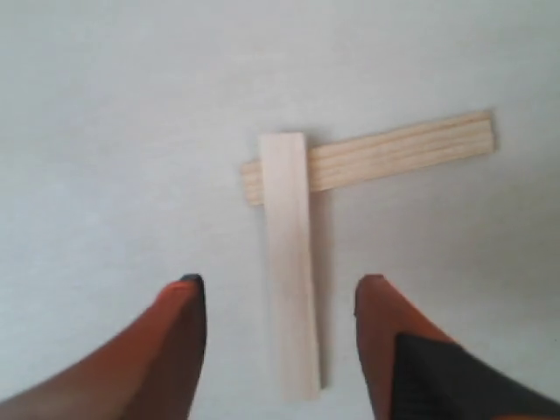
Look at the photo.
point (382, 244) depth (from camera) (cm) = 20.5
lens-to-point (336, 386) distance (cm) = 20.1
point (151, 34) depth estimate (cm) = 19.4
Distance (point (34, 377), point (336, 386)) (cm) = 13.3
point (462, 207) / point (382, 244) distance (cm) = 4.3
